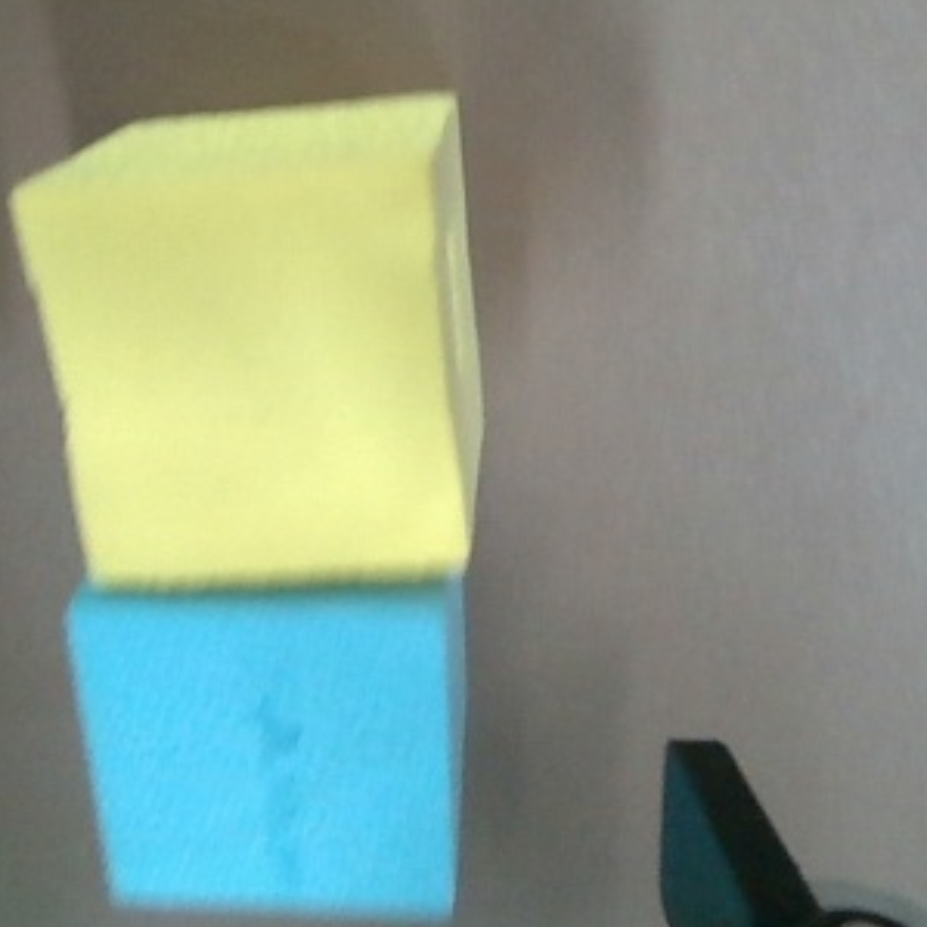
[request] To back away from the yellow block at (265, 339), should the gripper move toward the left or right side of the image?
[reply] right
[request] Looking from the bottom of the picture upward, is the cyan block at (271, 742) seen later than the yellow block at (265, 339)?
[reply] no
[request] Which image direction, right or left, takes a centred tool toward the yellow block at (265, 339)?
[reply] left
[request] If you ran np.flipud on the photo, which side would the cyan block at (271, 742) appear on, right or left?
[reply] left
